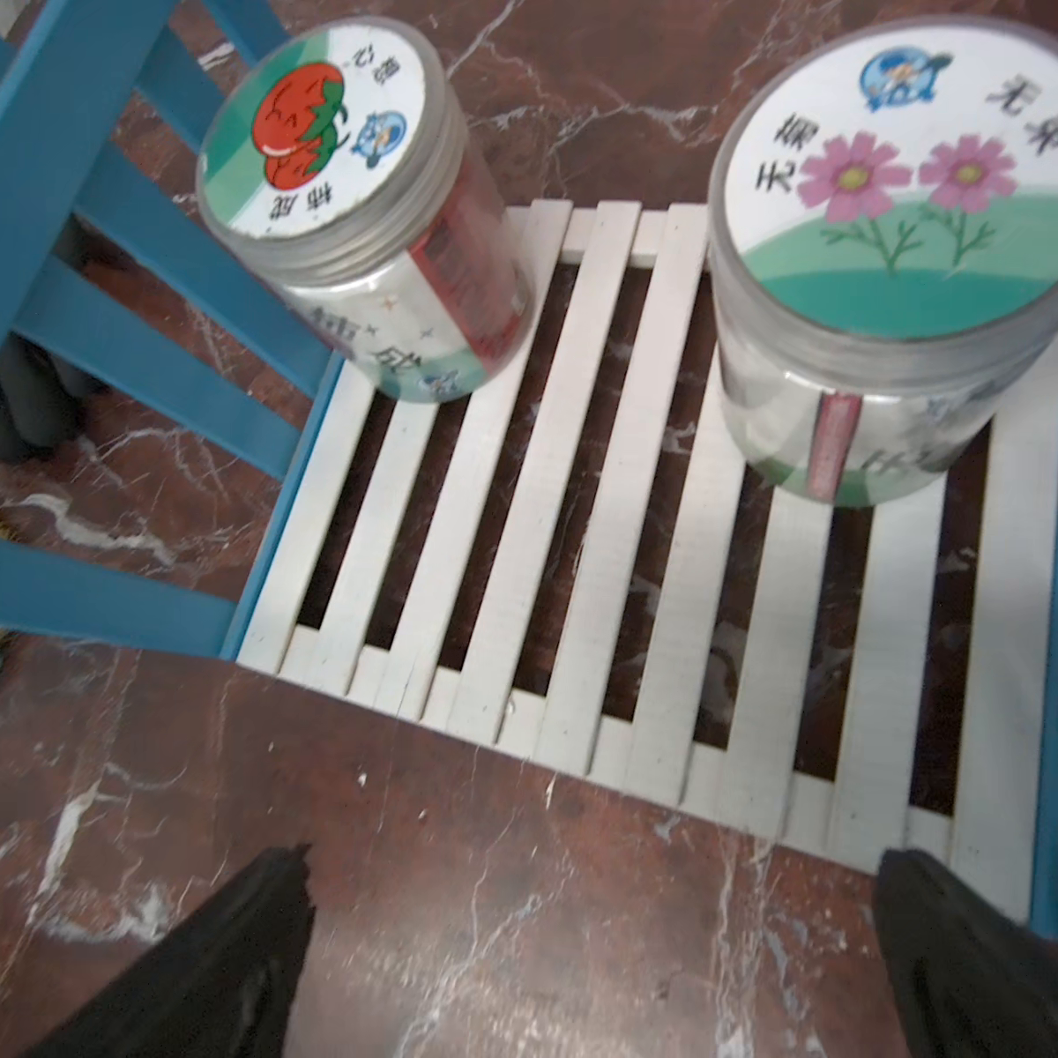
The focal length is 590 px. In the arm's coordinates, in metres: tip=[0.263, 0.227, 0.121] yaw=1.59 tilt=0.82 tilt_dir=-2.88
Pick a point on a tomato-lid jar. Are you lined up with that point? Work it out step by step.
Tomato-lid jar: pixel (348, 192)
Going straight down, the gripper lands at: (674, 814)
Error right in the picture ≈ -0.072 m
Error up in the picture ≈ 0.153 m
Picture right, in the arm's axes = (cos(yaw), sin(yaw)) = (cos(1.59), sin(1.59)) = (-0.019, 1.000)
Picture up, in the arm's axes = (-sin(yaw), cos(yaw)) = (-1.000, -0.019)
Move = error right × picture right + error up × picture up = -0.072 × (-0.019, 1.000) + 0.153 × (-1.000, -0.019) = (-0.152, -0.075) m
Target = tip + move = (0.263, 0.227) + (-0.152, -0.075) = (0.111, 0.152) m
Length of the move = √((-0.152)² + (-0.075)²) = 0.169 m
Lined up (within 0.02 m)? 0.169 ≥ 0.02, so no
